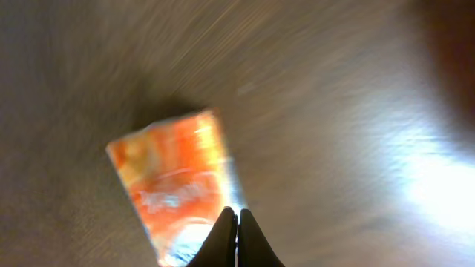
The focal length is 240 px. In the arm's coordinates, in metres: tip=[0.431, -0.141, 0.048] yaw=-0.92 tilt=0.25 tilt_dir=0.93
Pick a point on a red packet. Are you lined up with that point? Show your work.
Red packet: pixel (198, 188)
Where the gripper would land: (241, 174)
Error right in the image ≈ -0.023 m
Error up in the image ≈ -0.002 m
Image right, in the arm's axes = (cos(yaw), sin(yaw)) = (cos(-0.92), sin(-0.92)) = (0.606, -0.796)
Image up, in the arm's axes = (-sin(yaw), cos(yaw)) = (0.796, 0.606)
Move = error right × image right + error up × image up = -0.023 × (0.606, -0.796) + (-0.002) × (0.796, 0.606) = (-0.016, 0.017) m
Target = tip + move = (0.431, -0.141) + (-0.016, 0.017) = (0.415, -0.124) m
Length of the move = √((-0.016)² + 0.017²) = 0.023 m
Lined up (within 0.02 m)? 0.023 ≥ 0.02, so no
